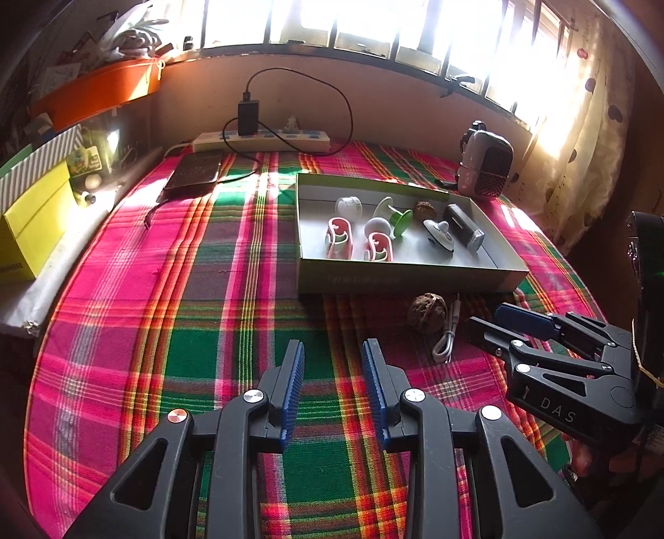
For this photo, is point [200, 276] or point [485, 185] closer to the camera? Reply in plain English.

It's point [200, 276].

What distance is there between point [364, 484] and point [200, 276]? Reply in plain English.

That's roughly 19.2 centimetres.

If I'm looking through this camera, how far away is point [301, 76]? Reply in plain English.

The depth is 40.8 centimetres.

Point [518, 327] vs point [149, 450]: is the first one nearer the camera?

no

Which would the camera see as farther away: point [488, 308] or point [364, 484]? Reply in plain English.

Point [488, 308].

